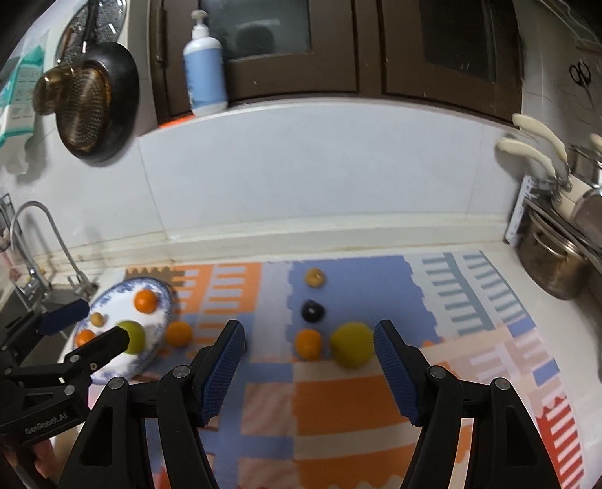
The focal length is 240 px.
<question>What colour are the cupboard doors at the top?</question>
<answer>Dark brown</answer>
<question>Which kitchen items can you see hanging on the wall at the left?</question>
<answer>A dark frying pan and some metal strainers are hanging there.</answer>
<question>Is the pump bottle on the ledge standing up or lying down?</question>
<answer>The pump bottle is standing upright.</answer>
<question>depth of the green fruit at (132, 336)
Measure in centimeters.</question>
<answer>23.8 cm</answer>
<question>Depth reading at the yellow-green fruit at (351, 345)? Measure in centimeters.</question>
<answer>22.1 cm</answer>
